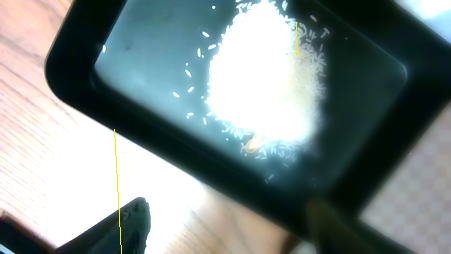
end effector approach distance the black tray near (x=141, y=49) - 13.7 cm
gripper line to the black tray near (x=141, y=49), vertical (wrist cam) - up: 4.6 cm
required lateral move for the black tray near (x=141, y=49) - left
